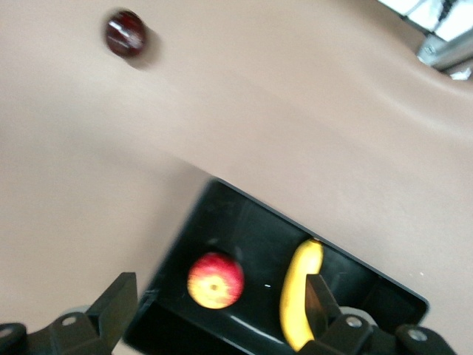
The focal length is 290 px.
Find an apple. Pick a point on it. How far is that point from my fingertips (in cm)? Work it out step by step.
Where the fingertips would meet: at (220, 289), depth: about 16.4 cm
Apple: at (216, 280), depth: about 38.4 cm
Ahead = object depth - fingertip depth = 38.4 - 16.4 = 22.0 cm
Right of the fingertips: about -2.0 cm
Down from the fingertips: about 7.2 cm
Distance = sqrt(ahead^2 + right^2 + down^2) = sqrt(22.0^2 + (-2.0)^2 + 7.2^2) = 23.2 cm
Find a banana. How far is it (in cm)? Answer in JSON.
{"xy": [307, 258], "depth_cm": 41.7}
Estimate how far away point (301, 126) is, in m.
0.43
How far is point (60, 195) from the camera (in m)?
0.44
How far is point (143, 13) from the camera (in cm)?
42.2
